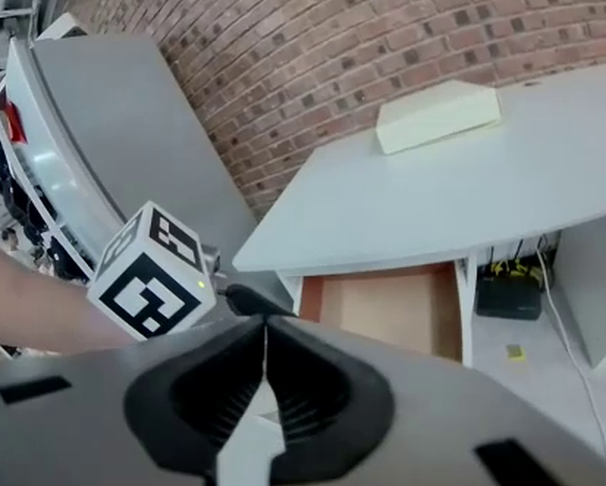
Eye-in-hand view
Input: What's the depth to the drawer? (in cm)
Output: 43.2 cm
Input: What's the distance to pixel (355, 33) from the camera position? (in cm)
Output: 48.0 cm
Input: how about pixel (304, 151), is it farther than 50 cm from the camera
Output: yes
